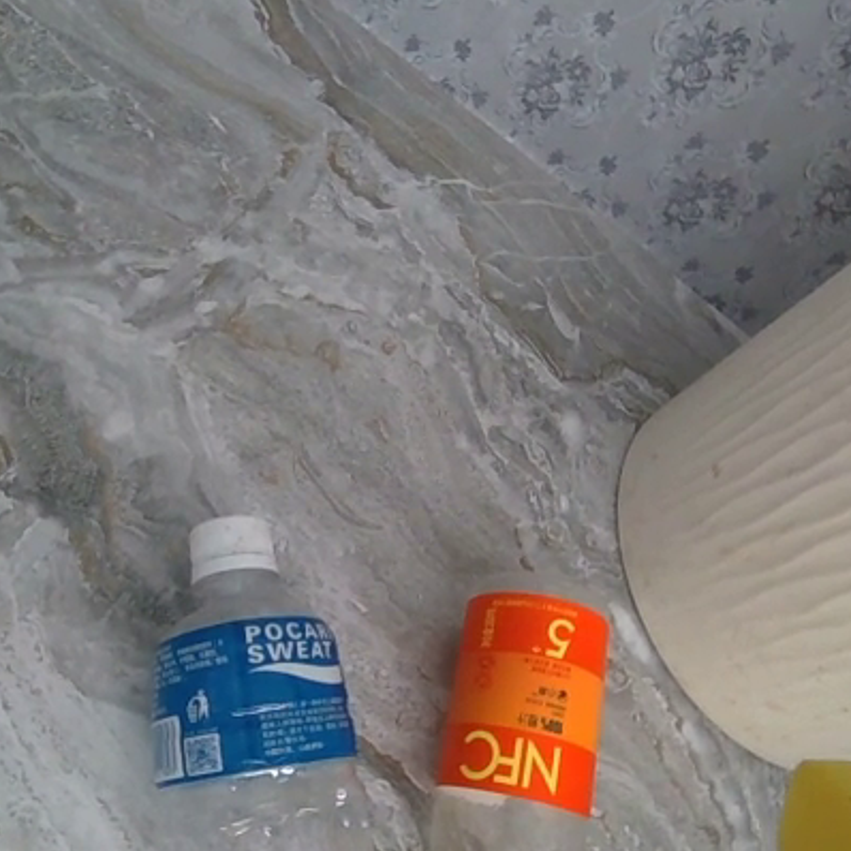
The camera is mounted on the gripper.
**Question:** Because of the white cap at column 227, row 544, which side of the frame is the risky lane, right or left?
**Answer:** left

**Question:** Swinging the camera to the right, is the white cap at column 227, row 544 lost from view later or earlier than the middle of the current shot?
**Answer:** earlier

